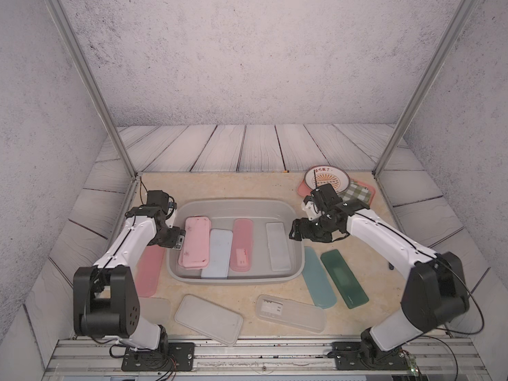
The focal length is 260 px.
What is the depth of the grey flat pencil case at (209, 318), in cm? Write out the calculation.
Real span: about 20.9 cm
Edges: (178, 305), (240, 331)
Span in pixels = sqrt((240 - 178)^2 + (331 - 305)^2) = 67 px
Depth = focal length * real span / span in pixels = 260 * 20.9 / 67 = 81.1 cm
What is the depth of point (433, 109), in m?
0.918
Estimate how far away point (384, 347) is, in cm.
61.6
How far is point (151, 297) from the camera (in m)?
0.863
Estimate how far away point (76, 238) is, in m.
0.842
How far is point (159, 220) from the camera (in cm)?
65.1
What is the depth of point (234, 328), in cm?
77.6
